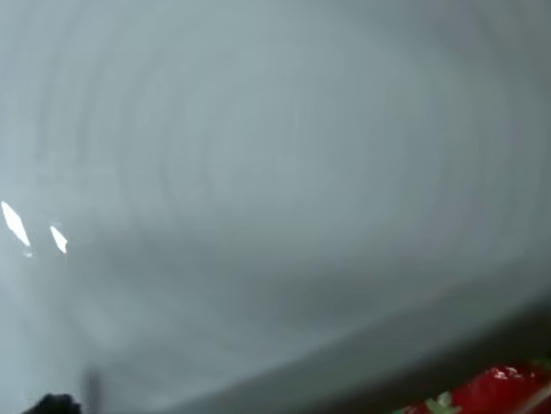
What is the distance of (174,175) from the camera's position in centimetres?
10.0

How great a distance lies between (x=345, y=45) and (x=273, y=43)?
0.013 meters

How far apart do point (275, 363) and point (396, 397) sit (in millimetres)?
27

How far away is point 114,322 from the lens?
0.337 feet

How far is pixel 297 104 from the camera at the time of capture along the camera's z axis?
9.9 centimetres

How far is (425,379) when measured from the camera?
0.107 metres

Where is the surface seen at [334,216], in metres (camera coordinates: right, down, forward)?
(0.012, 0.002, 0.102)

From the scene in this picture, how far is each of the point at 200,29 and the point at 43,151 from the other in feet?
0.118

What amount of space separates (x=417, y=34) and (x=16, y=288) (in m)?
0.089

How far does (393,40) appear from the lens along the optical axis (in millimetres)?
97

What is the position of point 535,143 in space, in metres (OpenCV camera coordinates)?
(0.052, -0.013, 0.100)

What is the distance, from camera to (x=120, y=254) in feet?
0.333

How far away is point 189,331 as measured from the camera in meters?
0.104

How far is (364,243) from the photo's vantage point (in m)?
0.103

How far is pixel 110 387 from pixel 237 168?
0.050 m

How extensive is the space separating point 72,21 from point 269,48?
0.034m

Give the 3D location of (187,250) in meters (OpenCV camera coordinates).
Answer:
(-0.017, 0.008, 0.102)

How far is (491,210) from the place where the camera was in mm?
102
